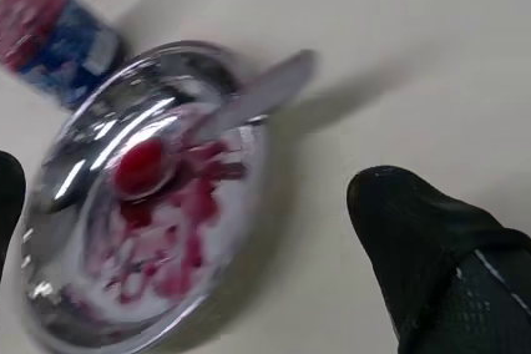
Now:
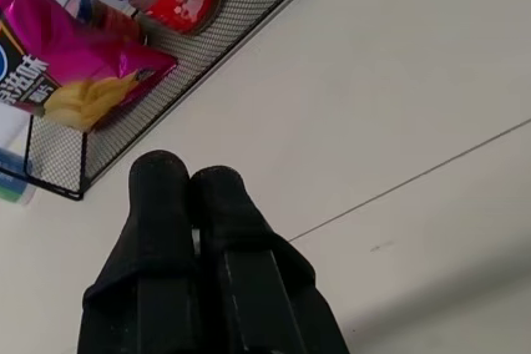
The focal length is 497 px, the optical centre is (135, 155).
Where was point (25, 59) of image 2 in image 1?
out of view
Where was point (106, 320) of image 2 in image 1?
on the gripper
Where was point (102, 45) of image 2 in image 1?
out of view
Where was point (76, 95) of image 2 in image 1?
out of view
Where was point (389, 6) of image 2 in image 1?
out of view
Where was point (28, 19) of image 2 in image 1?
out of view
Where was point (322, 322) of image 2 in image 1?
on the gripper
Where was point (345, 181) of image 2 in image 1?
out of view
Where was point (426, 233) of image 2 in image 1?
out of view
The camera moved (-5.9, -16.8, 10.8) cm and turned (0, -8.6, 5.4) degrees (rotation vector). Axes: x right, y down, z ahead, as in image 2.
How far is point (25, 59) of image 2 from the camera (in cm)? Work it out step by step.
Same point in image 1: out of view, so can't triangulate
Estimated depth ≈ 38.3 cm
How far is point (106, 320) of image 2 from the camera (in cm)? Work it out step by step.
Same point in image 1: it moves with the camera, so can't triangulate
Estimated depth ≈ 6.4 cm
